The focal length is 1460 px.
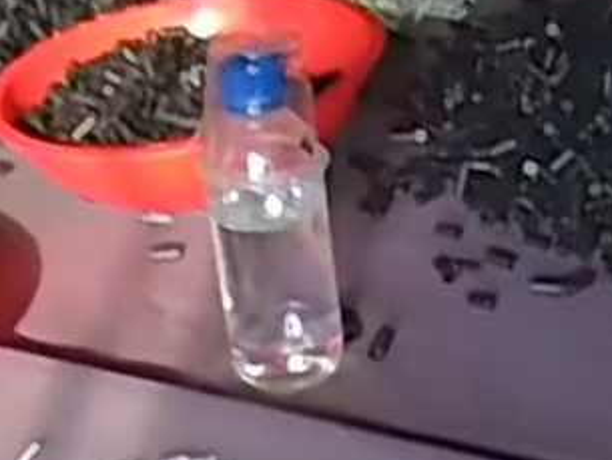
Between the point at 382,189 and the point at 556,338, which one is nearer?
the point at 556,338

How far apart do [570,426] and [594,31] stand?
0.340 meters

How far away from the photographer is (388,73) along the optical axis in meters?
1.109

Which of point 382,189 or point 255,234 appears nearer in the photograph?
point 255,234

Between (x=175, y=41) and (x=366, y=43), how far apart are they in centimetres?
13.5

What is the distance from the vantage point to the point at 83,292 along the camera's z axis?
0.858 metres

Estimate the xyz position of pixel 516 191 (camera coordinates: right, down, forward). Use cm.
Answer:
(12.8, -2.3, 88.0)

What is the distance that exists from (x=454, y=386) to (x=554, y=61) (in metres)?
0.291

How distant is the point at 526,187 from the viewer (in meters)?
0.877

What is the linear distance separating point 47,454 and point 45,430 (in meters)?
0.017

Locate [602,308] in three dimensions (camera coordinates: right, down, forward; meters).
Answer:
(0.159, 0.042, 0.776)

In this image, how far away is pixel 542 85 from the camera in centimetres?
92.2

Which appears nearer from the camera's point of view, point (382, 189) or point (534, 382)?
point (534, 382)

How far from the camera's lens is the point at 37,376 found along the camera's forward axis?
75.0 cm

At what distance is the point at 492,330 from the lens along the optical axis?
0.774 meters

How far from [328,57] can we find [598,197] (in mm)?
233

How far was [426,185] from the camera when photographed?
0.926 meters

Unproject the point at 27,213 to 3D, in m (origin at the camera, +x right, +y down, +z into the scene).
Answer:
(-0.177, -0.011, 0.960)

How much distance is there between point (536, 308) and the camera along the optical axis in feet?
2.583

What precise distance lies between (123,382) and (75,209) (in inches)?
8.86

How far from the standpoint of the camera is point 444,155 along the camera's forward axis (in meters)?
0.942
